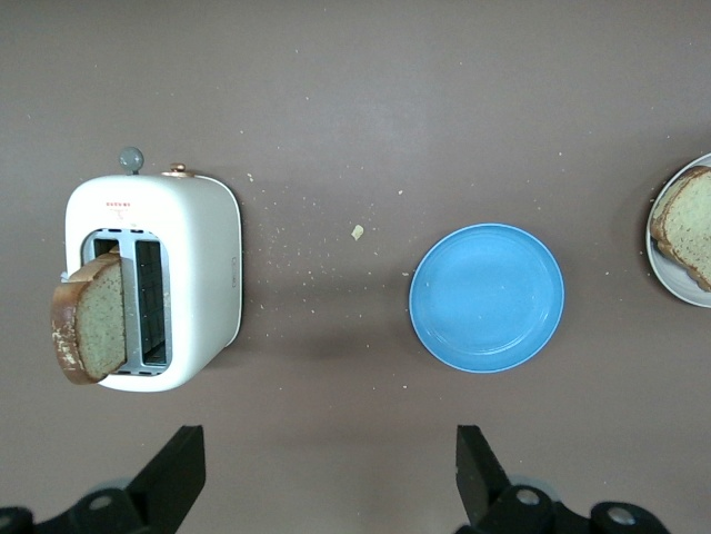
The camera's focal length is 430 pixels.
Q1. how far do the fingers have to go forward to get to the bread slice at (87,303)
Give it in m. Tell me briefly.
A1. The bread slice at (87,303) is 0.209 m ahead.

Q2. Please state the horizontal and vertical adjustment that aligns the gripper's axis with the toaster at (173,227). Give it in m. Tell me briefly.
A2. Move 0.168 m left and 0.083 m up.

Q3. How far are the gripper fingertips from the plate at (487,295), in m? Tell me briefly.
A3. The fingertips are 0.447 m from the plate at (487,295).

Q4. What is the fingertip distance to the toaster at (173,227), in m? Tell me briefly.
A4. The fingertips are 0.317 m from the toaster at (173,227).

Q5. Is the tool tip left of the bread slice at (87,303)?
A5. Nope.

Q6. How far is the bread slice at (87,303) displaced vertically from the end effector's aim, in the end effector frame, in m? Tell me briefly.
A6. 0.017 m up in the tool frame.

